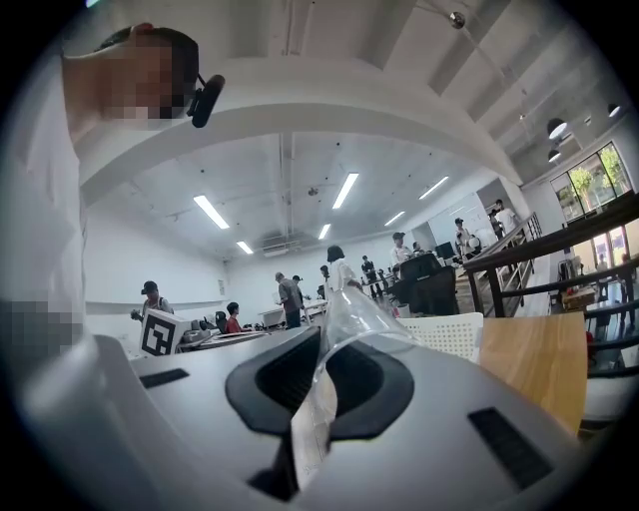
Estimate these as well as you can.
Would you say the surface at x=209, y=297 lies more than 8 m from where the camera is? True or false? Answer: False.
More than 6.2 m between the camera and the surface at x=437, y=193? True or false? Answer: False.
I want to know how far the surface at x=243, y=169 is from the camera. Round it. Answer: About 2.3 m.
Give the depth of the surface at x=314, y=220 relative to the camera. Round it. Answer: About 5.2 m.
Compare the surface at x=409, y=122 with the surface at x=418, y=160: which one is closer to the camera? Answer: The surface at x=409, y=122.
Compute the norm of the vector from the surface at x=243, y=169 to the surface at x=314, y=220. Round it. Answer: About 3.2 m.
